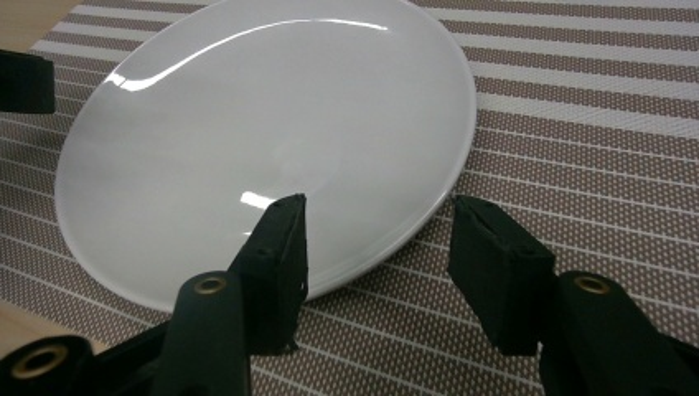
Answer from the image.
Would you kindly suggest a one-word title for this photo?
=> Tableware
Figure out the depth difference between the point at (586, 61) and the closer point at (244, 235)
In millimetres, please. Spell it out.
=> twenty-six millimetres
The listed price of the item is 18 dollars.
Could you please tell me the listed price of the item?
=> The listed price is 18 dollars.
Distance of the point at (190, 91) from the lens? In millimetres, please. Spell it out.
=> two hundred seven millimetres
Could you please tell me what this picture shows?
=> A shiny white plate rests on a brown and white striped placemat, with the dark fingers of a gripper in the foreground.
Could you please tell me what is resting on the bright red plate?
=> Nothing; the plate is actually white.
